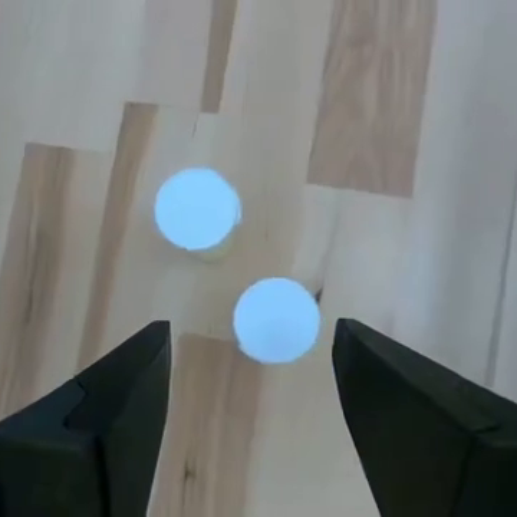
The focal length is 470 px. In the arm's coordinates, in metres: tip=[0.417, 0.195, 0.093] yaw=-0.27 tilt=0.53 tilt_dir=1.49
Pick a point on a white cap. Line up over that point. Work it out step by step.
White cap: pixel (277, 310)
Where the gripper would land: (258, 340)
Gap right in the picture: about 0.006 m
Gap up in the picture: about 0.009 m
Picture right, in the arm's axes = (cos(yaw), sin(yaw)) = (cos(-0.27), sin(-0.27)) = (0.964, -0.267)
Picture up, in the arm's axes = (-sin(yaw), cos(yaw)) = (0.267, 0.964)
Move = gap right * picture right + gap up * picture up = 0.006 * (0.964, -0.267) + 0.009 * (0.267, 0.964) = (0.008, 0.007) m
Target = tip + move = (0.417, 0.195) + (0.008, 0.007) = (0.425, 0.202) m
Length of the move = sqrt(0.008^2 + 0.007^2) = 0.011 m
Lined up before the move (within 0.02 m)? 0.011 < 0.02, so yes
